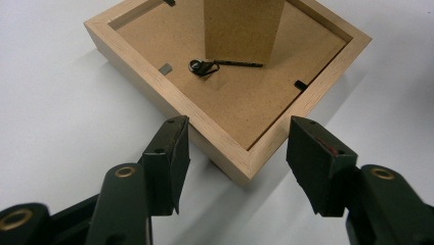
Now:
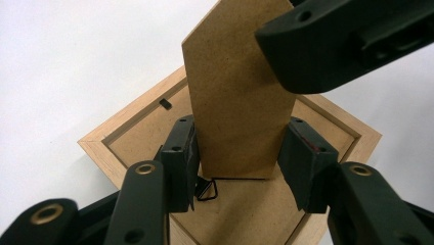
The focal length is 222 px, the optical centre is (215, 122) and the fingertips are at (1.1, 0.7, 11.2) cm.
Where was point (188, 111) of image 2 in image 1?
[192, 9]
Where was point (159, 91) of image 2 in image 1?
out of view
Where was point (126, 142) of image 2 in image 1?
[132, 29]
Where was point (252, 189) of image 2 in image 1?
[250, 74]
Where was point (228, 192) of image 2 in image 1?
[229, 75]
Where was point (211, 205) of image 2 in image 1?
[212, 83]
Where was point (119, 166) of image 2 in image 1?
[126, 45]
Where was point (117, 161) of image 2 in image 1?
[124, 41]
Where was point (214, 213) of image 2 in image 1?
[215, 90]
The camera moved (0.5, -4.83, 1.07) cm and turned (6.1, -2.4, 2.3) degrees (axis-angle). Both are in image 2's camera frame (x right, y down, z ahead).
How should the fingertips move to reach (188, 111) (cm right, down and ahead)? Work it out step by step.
In image 1: (192, 9)
Lens distortion: small
Corrected for the turn = (192, 9) rotated by (-6.1, 2.4, -2.3) degrees = (198, 38)
Shift in y = 38 − 111 = -73 px
Pixels from centre = 38 − 122 = -84 px
Depth = (focal length × move down − pixels from centre × move ahead) ÷ shift = (222 × (-4.83) − (-84) × 1.07) ÷ (-73) = (-1072.26 − (-89.88)) ÷ (-73) = -982.38 ÷ (-73) = 13.5 cm
Right of the camera = (x − centre x) × depth ÷ focal length = (188 − 215) × 13.5 ÷ 222 = -1.6 cm
Down from the camera = (y − centre y) × depth ÷ focal length = (111 − 122) × 13.5 ÷ 222 = -0.7 cm
From the fingertips = (right, down, depth) − fingertips = (-1.6, -0.7, 13.5) − (1.1, 0.7, 11.2) = (-2.7, -1.4, 2.3) cm
Between the fingers? no
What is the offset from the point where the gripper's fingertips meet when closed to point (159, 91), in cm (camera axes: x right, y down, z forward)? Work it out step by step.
In image 1: out of view, so can't triangulate
Depth ≈ 13.4 cm
Right of the camera = (x − centre x) × depth ÷ focal length = (159 − 215) × 13.4 ÷ 222 = -3.4 cm
Down from the camera = (y − centre y) × depth ÷ focal length = (91 − 122) × 13.4 ÷ 222 = -1.9 cm
From the fingertips = (right, down, depth) − fingertips = (-3.4, -1.9, 13.4) − (1.1, 0.7, 11.2) = (-4.5, -2.6, 2.2) cm
Between the fingers? no
